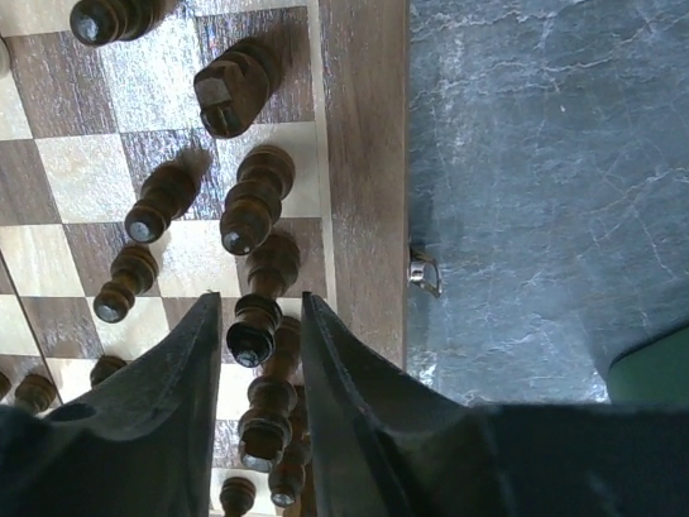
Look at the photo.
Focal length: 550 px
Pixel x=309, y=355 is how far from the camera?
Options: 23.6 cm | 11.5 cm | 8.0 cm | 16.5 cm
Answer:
11.5 cm
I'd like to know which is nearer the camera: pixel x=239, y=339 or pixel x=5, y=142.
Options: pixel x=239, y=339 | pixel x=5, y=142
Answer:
pixel x=239, y=339
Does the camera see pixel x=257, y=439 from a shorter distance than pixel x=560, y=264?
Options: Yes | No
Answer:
Yes
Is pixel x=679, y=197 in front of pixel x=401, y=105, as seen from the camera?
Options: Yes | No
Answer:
No
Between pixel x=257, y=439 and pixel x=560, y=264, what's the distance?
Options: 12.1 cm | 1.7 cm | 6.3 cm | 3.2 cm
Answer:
12.1 cm
